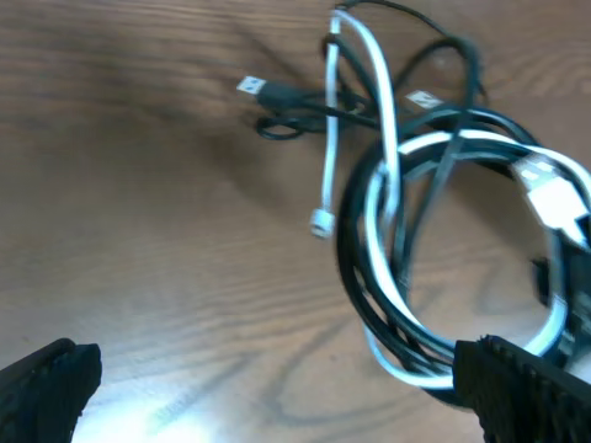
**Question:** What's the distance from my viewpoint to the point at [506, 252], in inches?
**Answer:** around 17.2 in

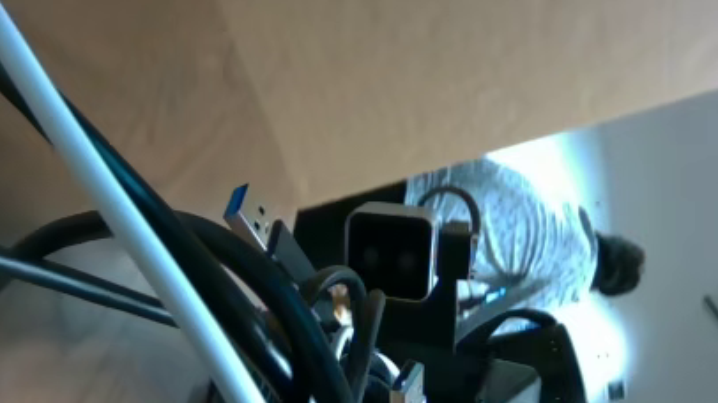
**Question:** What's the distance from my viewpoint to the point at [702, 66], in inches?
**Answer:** around 34.1 in

